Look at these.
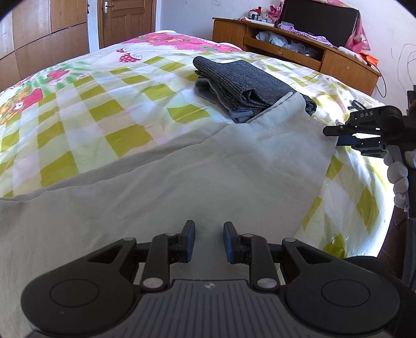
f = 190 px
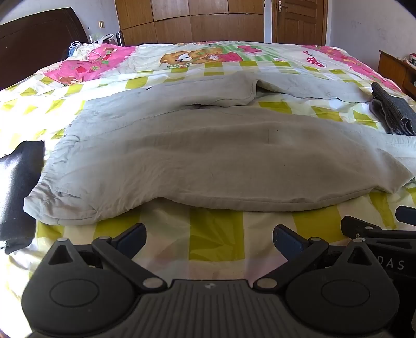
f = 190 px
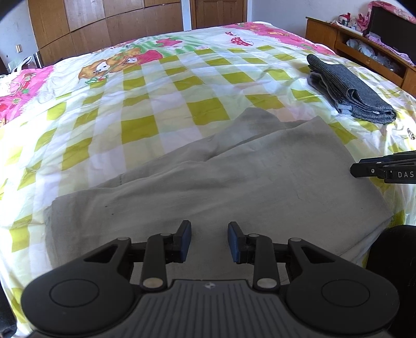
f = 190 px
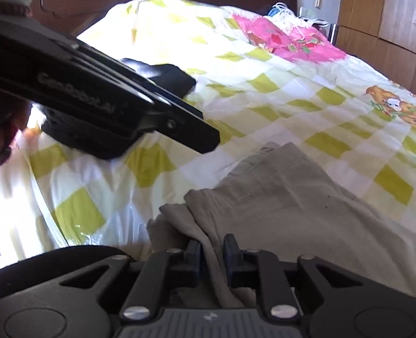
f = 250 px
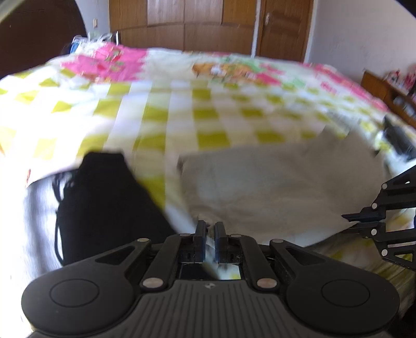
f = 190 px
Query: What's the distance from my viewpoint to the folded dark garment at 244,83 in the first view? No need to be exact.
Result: 280 millimetres
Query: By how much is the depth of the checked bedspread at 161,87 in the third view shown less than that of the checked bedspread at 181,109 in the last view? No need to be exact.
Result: 74 millimetres
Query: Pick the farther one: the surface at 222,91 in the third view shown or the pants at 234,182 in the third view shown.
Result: the surface at 222,91 in the third view shown
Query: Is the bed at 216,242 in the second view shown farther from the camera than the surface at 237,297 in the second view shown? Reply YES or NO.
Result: YES
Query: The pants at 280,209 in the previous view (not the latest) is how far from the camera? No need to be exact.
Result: 181 millimetres
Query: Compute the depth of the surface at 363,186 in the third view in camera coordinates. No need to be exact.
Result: 194 millimetres
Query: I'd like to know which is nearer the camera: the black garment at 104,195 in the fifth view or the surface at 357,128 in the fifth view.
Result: the black garment at 104,195 in the fifth view
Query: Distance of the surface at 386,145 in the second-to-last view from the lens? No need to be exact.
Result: 354 millimetres
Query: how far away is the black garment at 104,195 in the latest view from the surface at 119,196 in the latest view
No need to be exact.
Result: 20 millimetres
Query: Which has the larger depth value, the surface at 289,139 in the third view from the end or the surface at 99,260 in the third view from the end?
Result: the surface at 289,139 in the third view from the end
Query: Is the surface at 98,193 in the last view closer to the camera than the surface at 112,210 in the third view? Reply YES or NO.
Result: NO
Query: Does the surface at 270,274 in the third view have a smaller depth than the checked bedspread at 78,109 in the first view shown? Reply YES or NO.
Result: YES
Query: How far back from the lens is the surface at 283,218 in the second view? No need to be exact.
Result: 178 millimetres
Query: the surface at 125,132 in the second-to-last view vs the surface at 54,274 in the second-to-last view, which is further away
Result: the surface at 54,274 in the second-to-last view
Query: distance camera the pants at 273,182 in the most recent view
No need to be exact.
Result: 221 millimetres
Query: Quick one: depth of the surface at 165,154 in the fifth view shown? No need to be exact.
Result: 307 millimetres
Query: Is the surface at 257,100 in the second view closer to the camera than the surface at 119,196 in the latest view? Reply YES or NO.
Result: NO
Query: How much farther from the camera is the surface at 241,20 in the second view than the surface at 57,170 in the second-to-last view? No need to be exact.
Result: 1372 millimetres
